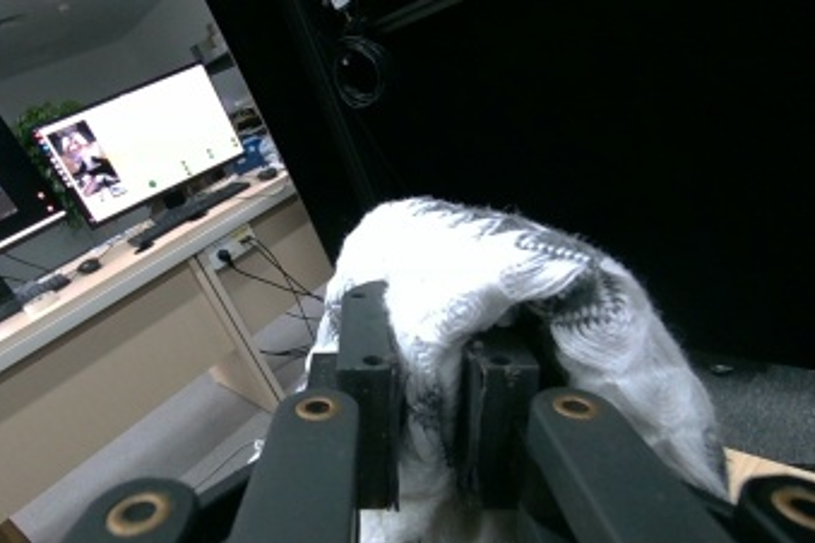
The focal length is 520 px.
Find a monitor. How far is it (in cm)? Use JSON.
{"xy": [145, 140], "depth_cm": 178.9}
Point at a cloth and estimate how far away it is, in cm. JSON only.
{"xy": [460, 282], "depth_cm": 8.4}
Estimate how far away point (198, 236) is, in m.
1.584
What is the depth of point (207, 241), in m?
1.604
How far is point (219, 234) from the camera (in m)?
1.621
